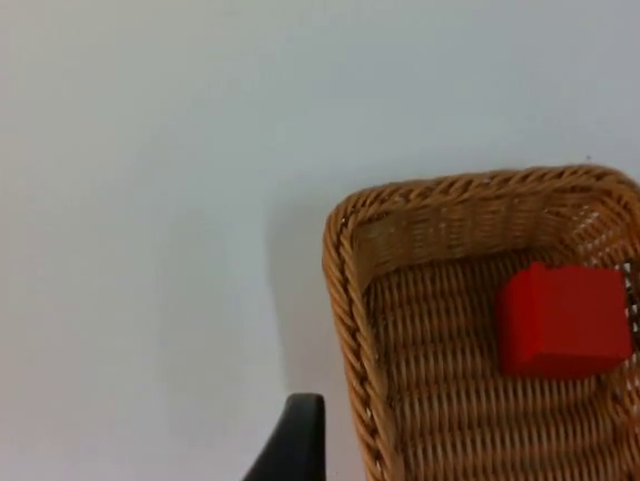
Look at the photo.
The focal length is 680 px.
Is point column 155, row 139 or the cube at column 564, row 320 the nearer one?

The cube at column 564, row 320.

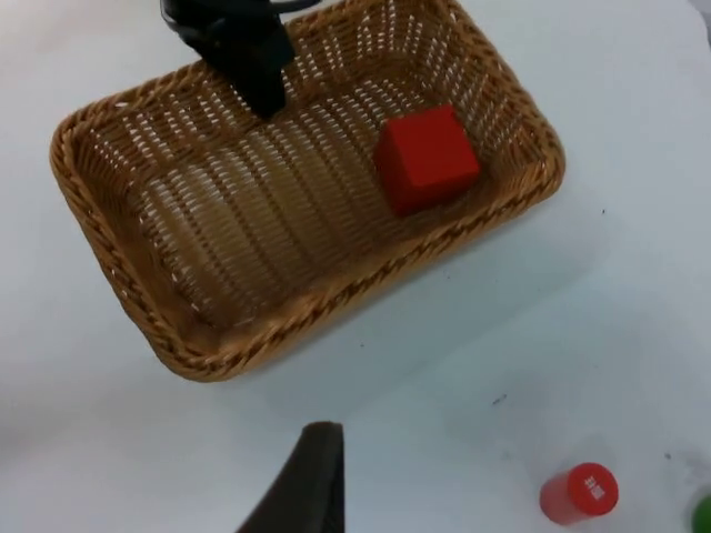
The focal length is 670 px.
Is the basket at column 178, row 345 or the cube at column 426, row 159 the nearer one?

The basket.

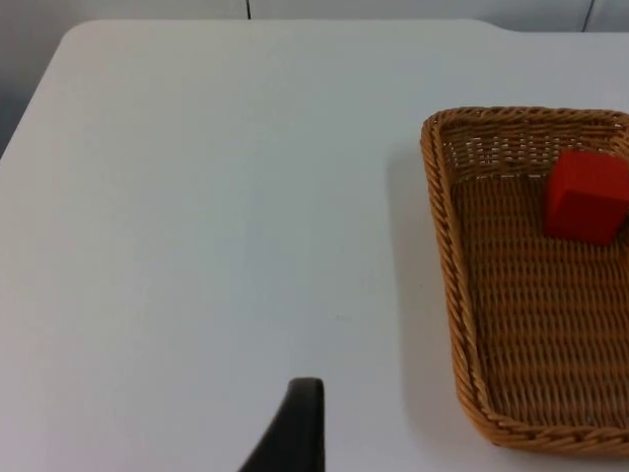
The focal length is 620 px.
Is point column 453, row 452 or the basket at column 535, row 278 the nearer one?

Point column 453, row 452.

